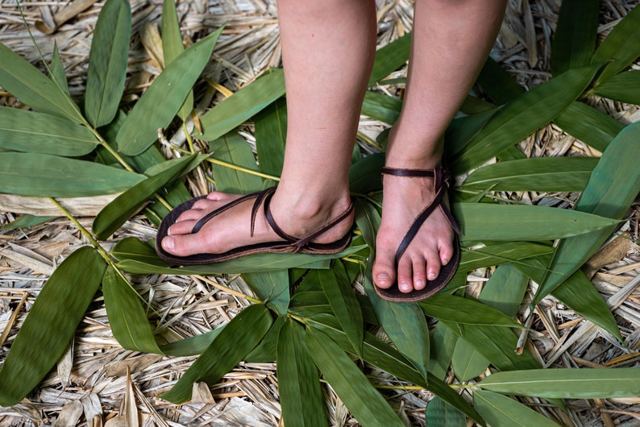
How far should the jaws open to grab the green leaf located at [525, 222]?
4 centimeters
How far should the jaws open to grab the brown leather sandal located at [254, 248]?
8 centimeters
How big is the brown leather sandal located at [254, 248] along its longest side?
25 centimeters
